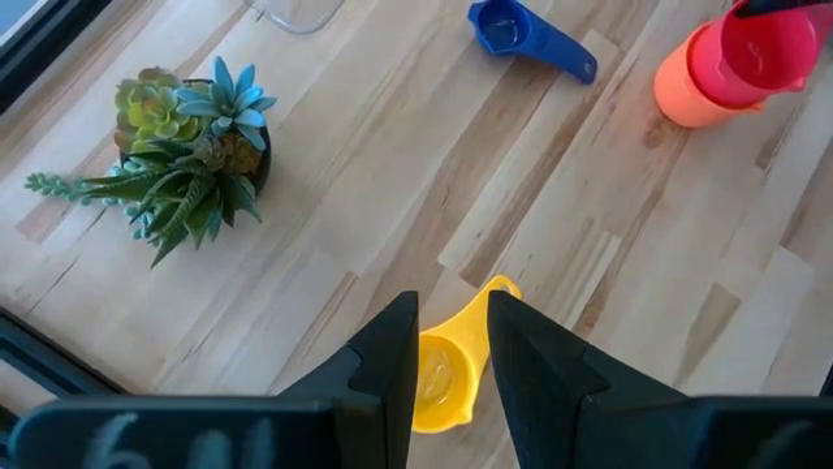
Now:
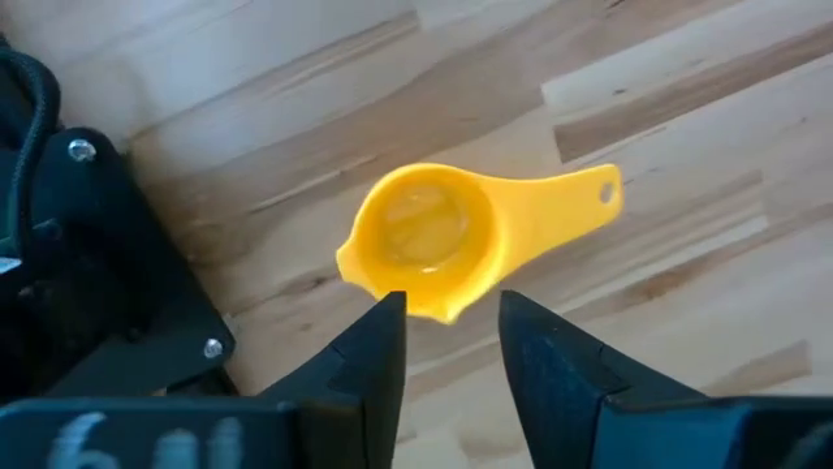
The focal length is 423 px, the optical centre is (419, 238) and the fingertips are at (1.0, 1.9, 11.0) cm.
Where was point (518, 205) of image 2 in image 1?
[462, 329]
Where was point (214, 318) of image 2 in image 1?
out of view
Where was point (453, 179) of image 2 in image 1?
[424, 339]
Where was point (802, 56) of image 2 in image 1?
[556, 157]
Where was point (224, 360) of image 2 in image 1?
out of view
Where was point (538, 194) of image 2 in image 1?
[467, 318]
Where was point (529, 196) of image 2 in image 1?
[462, 322]
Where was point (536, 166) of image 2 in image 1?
[463, 299]
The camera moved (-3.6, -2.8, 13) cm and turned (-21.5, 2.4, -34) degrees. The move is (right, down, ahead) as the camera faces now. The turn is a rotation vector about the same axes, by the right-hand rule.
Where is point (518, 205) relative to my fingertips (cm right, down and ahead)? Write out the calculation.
Match in image 1: (462, 329)
Lens distortion: small
Without the rotation = (462, 329) rotated by (21.5, -2.4, 34) degrees = (433, 181)
Shift in x = 433 - 518 = -85 px
Pixels from centre = 433 - 419 = 14 px
Depth = (focal length * move right - pixels from centre * move ahead) / shift = (423 * (-3.6) - 14 * 13) / (-85) = (-1522.8 - 182) / (-85) = -1704.8 / (-85) = 20.1 cm
Right of the camera = (x - centre x) * depth / focal length = (518 - 419) * 20.1 / 423 = 4.7 cm
Down from the camera = (y - centre y) * depth / focal length = (205 - 238) * 20.1 / 423 = -1.6 cm
Offset = (right, down, depth) - fingertips = (4.7, -1.6, 20.1) - (1.0, 1.9, 11.0) = (3.7, -3.5, 9.1) cm
Would the fingertips close on that exact spot? no
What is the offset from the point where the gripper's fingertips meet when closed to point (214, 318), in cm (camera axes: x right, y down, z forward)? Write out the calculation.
Match in image 1: out of view, so can't triangulate
Depth by eye ~ 20.9 cm
Right of the camera = (x - centre x) * depth / focal length = (214 - 419) * 20.9 / 423 = -10.1 cm
Down from the camera = (y - centre y) * depth / focal length = (318 - 238) * 20.9 / 423 = 4.0 cm
Offset = (right, down, depth) - fingertips = (-10.1, 4.0, 20.9) - (1.0, 1.9, 11.0) = (-11.1, 2.1, 9.9) cm
Would the fingertips close on that exact spot? no
